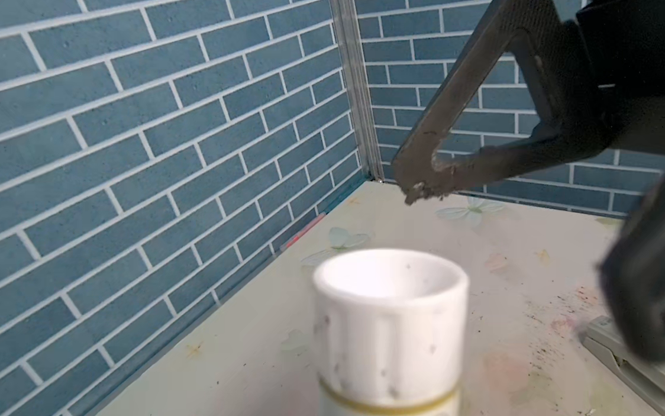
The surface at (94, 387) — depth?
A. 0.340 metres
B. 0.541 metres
B
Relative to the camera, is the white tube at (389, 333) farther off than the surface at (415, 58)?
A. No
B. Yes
A
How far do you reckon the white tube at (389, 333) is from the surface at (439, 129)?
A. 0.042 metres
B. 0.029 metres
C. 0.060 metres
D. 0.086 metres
D
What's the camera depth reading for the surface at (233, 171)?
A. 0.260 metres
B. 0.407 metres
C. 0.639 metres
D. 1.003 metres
C
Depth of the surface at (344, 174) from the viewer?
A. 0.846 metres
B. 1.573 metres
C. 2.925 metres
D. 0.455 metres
A
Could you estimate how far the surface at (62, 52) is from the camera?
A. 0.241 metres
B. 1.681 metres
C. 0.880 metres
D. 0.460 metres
D
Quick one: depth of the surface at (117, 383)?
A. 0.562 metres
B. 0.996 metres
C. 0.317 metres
A
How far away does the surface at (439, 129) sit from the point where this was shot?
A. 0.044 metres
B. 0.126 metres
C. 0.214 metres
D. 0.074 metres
B
